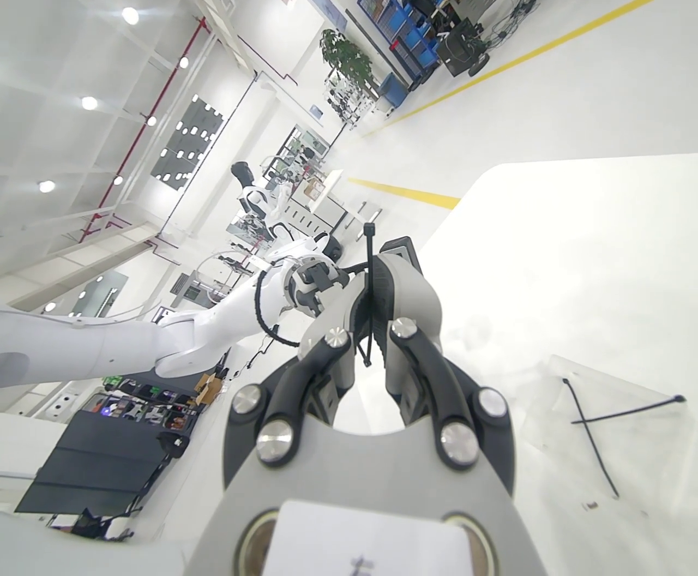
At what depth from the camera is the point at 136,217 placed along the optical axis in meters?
5.760

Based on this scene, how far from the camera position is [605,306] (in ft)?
0.918

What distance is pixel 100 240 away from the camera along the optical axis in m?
5.317

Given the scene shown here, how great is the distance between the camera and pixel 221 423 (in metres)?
3.320

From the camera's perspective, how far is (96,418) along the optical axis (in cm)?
328.8

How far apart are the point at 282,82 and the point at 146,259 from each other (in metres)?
5.133

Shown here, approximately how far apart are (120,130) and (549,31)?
7200 mm

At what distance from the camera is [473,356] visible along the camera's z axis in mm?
360

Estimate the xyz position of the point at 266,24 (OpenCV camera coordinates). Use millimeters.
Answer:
(-2106, -4975, 4937)

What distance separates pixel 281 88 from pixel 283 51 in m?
0.659

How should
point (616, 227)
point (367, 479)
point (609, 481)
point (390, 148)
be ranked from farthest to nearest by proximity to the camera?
point (390, 148) > point (616, 227) > point (609, 481) > point (367, 479)

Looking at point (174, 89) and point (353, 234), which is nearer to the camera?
point (353, 234)

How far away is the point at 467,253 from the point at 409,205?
1983mm

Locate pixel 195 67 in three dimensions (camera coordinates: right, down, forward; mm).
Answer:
(-3713, -4303, 5168)

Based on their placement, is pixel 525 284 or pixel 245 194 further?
pixel 245 194

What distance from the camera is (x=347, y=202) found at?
3.951 metres

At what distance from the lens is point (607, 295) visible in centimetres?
28.4
